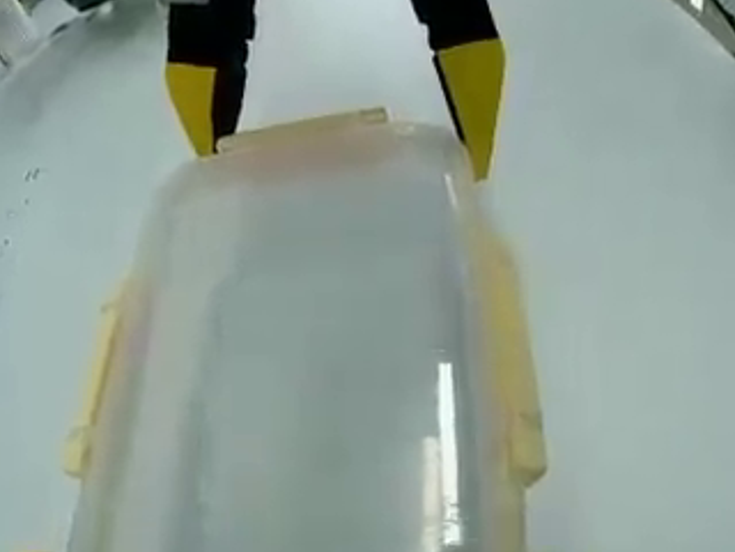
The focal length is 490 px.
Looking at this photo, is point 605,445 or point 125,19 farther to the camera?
point 125,19

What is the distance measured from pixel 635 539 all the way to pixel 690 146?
0.22 m

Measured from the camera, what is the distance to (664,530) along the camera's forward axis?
0.13 m

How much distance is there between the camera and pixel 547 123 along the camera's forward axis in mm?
258

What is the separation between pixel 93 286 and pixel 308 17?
0.986ft

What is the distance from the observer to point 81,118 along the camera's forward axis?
0.38 m

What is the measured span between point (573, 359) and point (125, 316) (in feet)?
0.53

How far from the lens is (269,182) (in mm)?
182

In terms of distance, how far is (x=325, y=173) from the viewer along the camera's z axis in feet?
0.59

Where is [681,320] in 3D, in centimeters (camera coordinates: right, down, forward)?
(13.6, 1.4, 17.7)

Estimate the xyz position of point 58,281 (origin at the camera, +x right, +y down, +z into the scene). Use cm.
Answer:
(-18.5, -0.1, 25.1)

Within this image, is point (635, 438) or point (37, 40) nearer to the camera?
point (635, 438)

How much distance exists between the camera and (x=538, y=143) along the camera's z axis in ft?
0.81

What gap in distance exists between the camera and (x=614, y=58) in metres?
0.29

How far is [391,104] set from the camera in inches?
11.31

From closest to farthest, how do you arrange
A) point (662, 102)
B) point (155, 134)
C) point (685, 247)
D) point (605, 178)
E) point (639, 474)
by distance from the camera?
point (639, 474), point (685, 247), point (605, 178), point (662, 102), point (155, 134)

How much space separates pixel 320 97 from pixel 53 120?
0.29 meters
